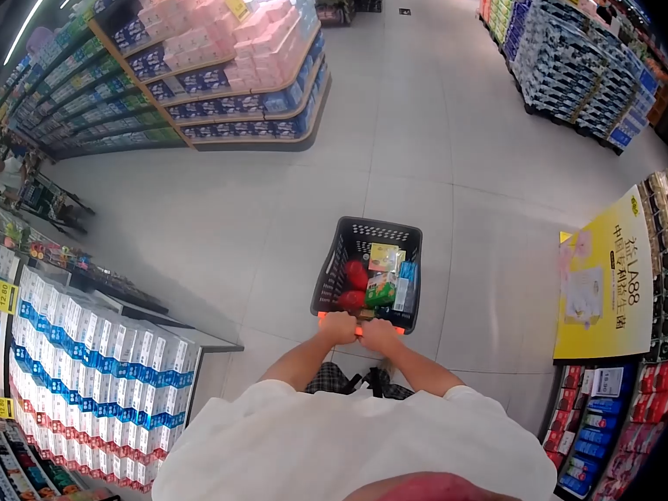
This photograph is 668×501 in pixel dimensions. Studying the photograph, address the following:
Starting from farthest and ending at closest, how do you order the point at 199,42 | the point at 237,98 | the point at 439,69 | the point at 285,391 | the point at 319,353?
the point at 439,69, the point at 237,98, the point at 199,42, the point at 319,353, the point at 285,391

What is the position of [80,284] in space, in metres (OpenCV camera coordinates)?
(-1.294, 0.201, 0.917)

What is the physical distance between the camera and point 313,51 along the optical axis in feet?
5.02

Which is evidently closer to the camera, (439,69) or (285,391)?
(285,391)

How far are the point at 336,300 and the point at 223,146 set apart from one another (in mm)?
1609

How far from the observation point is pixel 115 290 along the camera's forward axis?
3.755ft

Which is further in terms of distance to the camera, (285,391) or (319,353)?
(319,353)

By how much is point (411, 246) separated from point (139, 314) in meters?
1.36

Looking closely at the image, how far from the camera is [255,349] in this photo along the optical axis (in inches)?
58.97

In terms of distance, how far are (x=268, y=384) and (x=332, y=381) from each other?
1.500ft

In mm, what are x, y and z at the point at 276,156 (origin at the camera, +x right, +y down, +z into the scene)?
(-440, -748, 2007)

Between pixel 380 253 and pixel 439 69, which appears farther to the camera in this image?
pixel 439 69

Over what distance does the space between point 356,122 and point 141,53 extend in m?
1.68

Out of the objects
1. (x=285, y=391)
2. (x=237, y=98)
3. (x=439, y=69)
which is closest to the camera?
(x=285, y=391)

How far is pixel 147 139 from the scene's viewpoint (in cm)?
210.5

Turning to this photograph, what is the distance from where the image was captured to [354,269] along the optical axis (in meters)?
1.25

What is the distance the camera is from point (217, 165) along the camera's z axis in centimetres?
194.7

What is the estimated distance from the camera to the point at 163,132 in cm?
196.0

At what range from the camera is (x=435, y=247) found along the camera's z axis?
1.59 metres

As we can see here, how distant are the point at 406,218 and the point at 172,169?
1930 mm

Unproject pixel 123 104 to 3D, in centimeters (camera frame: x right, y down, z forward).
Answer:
(-177.4, -127.3, 152.6)

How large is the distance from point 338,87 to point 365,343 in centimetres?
213.0

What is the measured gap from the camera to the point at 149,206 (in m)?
1.89
